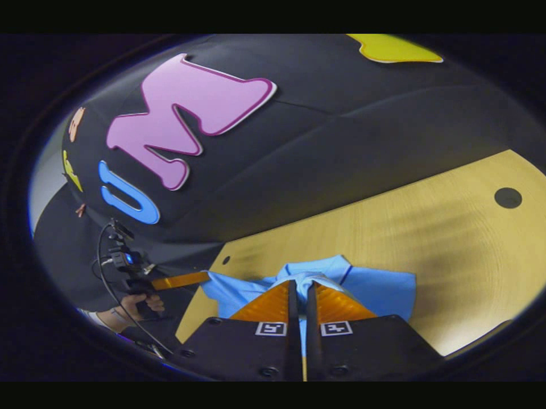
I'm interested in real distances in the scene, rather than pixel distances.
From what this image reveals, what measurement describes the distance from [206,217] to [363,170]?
0.496 metres

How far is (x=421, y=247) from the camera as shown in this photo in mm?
223

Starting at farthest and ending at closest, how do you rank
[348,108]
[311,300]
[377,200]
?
[377,200] > [348,108] > [311,300]

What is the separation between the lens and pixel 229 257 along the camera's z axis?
774 mm

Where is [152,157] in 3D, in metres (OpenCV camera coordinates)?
(-0.314, -0.135, 0.378)

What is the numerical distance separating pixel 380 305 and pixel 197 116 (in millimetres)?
481

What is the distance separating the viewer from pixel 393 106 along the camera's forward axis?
212 mm

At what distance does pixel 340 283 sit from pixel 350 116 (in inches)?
13.26

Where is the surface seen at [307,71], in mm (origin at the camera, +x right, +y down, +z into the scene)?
(42, -231, 203)

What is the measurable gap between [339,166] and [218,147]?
0.258 m

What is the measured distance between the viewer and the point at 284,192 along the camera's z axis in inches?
17.89

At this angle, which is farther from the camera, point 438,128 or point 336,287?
point 438,128

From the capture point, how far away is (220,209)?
542 millimetres

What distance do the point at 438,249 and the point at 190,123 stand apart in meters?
0.516

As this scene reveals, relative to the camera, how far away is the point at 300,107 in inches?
10.25

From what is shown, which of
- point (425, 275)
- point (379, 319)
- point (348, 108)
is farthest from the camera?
point (348, 108)

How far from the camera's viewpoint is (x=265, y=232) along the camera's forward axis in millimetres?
709

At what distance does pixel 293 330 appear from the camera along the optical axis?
0.228 ft

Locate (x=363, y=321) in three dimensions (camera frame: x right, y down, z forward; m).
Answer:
(0.041, 0.065, 0.062)

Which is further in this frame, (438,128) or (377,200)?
(377,200)

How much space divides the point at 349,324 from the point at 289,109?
12.62 inches

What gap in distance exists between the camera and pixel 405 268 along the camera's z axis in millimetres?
219

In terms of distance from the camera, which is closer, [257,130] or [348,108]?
[348,108]
